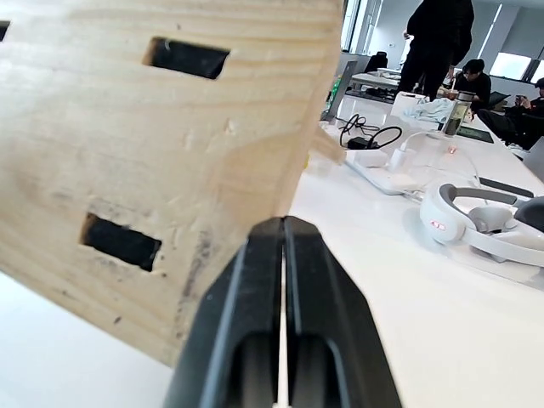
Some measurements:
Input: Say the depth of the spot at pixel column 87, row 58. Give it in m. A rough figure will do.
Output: 0.12
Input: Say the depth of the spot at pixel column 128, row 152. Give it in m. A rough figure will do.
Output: 0.11
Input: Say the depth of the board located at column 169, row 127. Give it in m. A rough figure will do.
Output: 0.11
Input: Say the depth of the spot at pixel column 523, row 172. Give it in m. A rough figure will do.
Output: 0.86
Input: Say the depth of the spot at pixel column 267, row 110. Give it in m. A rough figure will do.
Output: 0.11
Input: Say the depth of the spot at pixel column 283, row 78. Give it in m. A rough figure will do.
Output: 0.11
